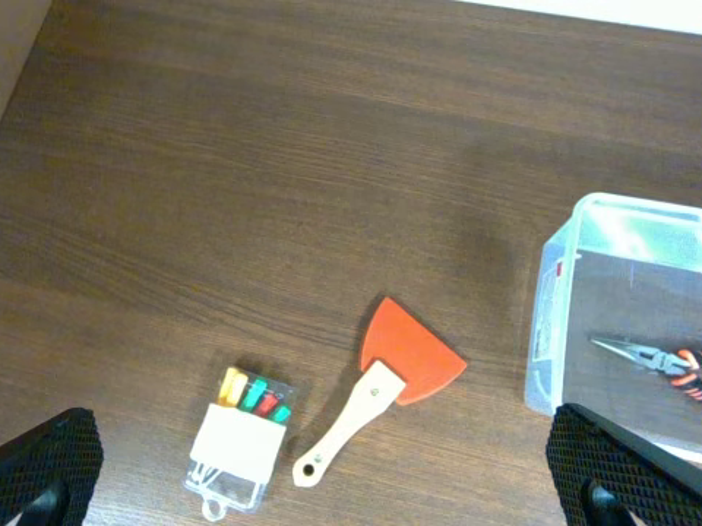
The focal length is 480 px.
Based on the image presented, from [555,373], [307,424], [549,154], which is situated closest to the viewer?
[555,373]

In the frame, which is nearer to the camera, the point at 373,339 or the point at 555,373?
the point at 555,373

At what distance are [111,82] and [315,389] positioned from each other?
41.8 centimetres

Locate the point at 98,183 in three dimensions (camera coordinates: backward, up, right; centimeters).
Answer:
(-50.0, 8.7, -27.4)

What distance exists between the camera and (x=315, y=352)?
0.45 metres

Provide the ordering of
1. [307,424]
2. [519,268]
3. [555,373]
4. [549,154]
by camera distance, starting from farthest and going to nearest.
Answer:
[549,154], [519,268], [307,424], [555,373]

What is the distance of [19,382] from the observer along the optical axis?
1.463 ft

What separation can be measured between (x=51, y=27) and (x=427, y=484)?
0.66m

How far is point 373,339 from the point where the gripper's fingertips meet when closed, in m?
0.35

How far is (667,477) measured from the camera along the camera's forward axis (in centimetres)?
6.7

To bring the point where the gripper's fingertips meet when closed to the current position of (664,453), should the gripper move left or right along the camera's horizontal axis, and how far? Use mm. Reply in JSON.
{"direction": "right", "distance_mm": 53}

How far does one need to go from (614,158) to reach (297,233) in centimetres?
33.5

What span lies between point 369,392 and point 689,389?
0.945ft

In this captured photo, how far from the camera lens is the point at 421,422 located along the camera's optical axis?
434 mm

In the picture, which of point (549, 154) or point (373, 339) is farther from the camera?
point (549, 154)

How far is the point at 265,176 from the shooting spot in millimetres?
500

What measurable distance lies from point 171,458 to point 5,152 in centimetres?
38.8

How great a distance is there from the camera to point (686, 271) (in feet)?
1.53

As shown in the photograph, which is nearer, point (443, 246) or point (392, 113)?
point (443, 246)

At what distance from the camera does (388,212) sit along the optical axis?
487 mm

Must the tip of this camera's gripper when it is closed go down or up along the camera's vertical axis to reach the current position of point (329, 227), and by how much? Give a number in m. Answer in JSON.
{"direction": "up", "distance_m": 0.070}

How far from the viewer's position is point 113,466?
42.6cm

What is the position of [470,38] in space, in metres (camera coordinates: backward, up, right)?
(-0.540, 0.253, 0.134)

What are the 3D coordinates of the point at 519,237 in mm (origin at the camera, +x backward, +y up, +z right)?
(-478, 25, 166)

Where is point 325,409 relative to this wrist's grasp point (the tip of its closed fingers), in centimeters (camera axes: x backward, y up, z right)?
(-34.2, -10.2, -1.8)

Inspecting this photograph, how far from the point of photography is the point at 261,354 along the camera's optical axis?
0.45 meters

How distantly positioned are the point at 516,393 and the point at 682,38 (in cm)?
43.4
